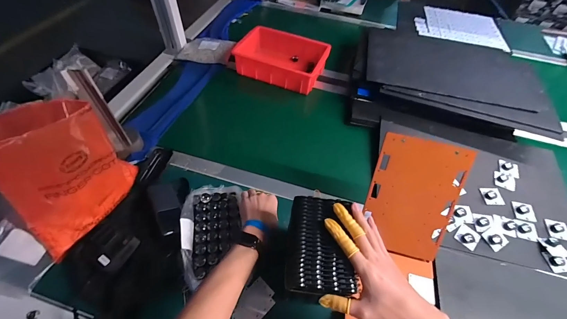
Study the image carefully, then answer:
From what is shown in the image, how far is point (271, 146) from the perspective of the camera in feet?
3.638

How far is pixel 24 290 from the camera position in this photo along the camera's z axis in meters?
0.501

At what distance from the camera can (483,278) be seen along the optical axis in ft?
1.765

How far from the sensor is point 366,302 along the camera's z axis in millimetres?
349

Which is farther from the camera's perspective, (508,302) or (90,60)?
(90,60)

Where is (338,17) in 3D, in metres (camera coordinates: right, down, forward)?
(0.253, -0.652, 1.213)

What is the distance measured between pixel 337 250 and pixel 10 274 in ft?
2.000

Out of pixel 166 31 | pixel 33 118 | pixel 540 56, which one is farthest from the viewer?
pixel 540 56

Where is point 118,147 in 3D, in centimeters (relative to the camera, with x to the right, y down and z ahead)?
(-40.6, -3.0, 64.7)

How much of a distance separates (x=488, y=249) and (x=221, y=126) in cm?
97.0

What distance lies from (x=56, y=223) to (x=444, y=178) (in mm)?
743

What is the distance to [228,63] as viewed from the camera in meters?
0.951

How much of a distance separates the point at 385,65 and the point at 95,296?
93.8cm

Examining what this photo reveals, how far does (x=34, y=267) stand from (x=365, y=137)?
0.871 m

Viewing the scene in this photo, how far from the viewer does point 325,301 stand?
370 mm

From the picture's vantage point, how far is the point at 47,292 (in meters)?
0.501

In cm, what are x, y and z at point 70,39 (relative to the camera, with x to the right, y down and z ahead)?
(-113.7, -64.2, 140.5)

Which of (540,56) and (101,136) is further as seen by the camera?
(540,56)

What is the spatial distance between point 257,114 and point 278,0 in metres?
0.580

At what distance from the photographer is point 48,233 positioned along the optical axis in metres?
0.516

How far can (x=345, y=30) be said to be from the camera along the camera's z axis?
1.280 m

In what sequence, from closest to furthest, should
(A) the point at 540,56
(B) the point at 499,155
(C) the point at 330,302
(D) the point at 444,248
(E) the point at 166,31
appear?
(C) the point at 330,302 < (D) the point at 444,248 < (B) the point at 499,155 < (E) the point at 166,31 < (A) the point at 540,56

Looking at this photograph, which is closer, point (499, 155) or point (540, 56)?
point (499, 155)
